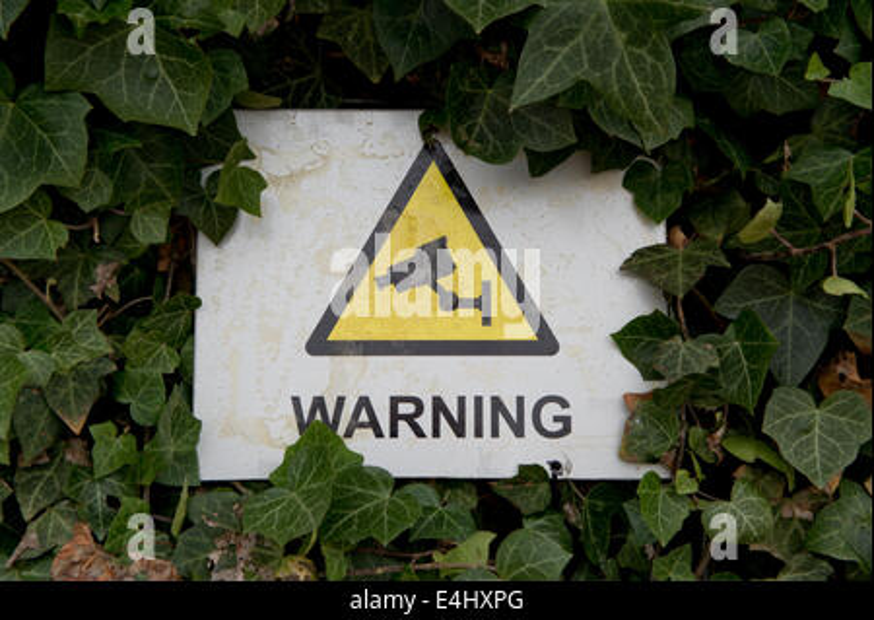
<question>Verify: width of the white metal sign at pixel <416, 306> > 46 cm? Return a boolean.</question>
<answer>False</answer>
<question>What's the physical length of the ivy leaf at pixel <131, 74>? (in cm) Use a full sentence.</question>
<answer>The object referred to as the ivy leaf at pixel <131, 74> is roughly 10.0 cm long.</answer>
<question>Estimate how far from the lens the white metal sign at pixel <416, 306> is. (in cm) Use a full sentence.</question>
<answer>The estimated depth of the white metal sign at pixel <416, 306> from the camera is 78.1 cm.</answer>
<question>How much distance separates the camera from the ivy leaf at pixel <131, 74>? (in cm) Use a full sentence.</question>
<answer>The z-distance from the camera to the ivy leaf at pixel <131, 74> is 74.1 cm.</answer>
